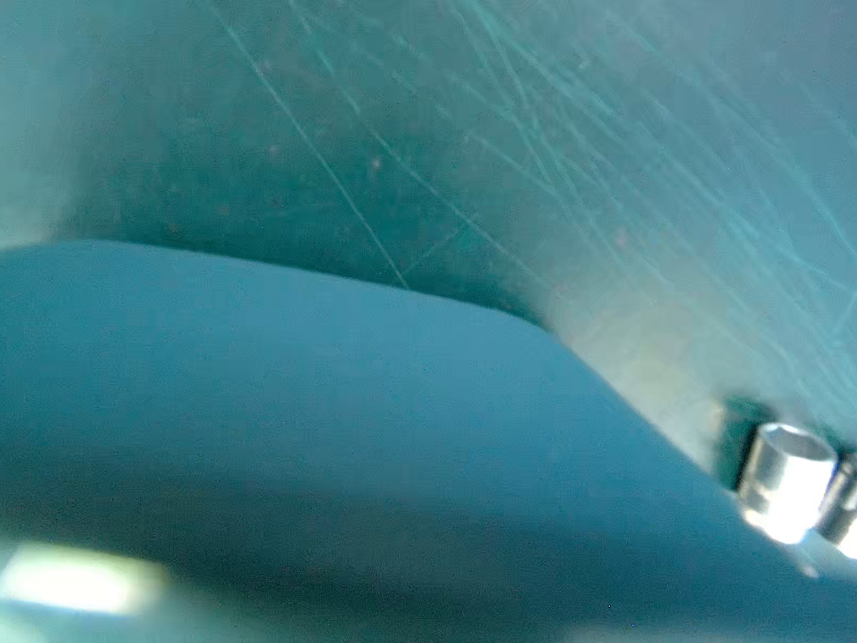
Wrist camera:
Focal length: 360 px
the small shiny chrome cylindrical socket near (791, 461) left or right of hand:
Right.
